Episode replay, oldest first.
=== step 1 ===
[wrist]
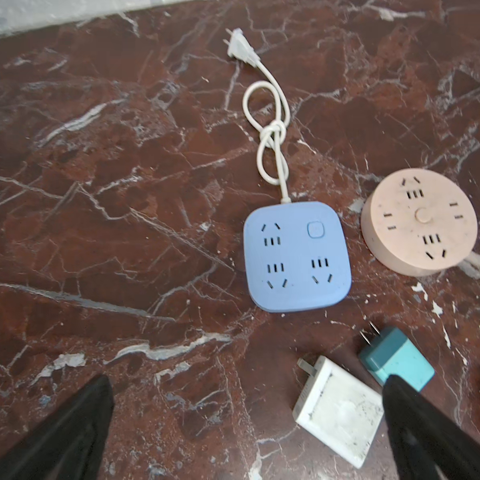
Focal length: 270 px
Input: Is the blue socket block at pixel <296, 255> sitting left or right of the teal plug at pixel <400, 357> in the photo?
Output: Left
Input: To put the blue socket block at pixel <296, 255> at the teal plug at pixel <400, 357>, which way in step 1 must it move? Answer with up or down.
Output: Down
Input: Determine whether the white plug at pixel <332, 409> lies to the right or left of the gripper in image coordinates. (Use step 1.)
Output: Right
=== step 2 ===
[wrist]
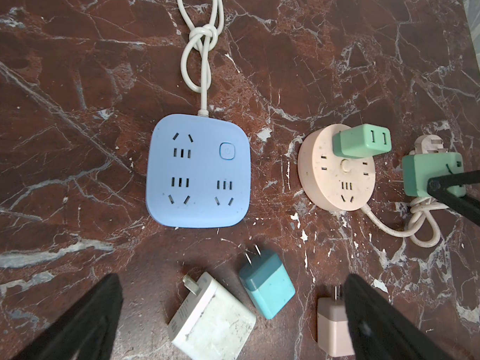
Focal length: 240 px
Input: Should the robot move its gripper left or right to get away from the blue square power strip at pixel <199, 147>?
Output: Right
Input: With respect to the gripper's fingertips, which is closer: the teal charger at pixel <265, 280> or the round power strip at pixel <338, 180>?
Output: The teal charger
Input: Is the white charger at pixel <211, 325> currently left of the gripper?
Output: Yes
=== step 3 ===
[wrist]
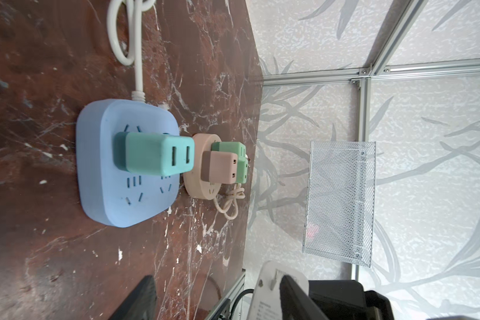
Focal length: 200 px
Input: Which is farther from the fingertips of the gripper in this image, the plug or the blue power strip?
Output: The plug
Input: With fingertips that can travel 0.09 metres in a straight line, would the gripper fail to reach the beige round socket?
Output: Yes
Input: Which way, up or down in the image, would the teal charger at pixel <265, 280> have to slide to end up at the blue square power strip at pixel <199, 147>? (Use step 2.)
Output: Up
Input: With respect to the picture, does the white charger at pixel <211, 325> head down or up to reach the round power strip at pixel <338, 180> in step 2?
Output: Up
